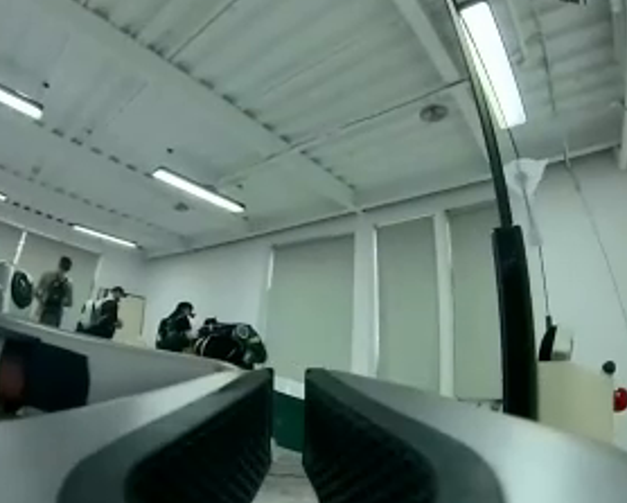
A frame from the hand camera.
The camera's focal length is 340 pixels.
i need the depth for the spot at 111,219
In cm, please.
around 498.8cm
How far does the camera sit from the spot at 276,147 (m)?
around 2.947m
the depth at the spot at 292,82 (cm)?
around 227.6cm
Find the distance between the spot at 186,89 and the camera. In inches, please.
around 86.8in
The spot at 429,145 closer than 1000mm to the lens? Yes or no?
no
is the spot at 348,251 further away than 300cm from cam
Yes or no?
yes
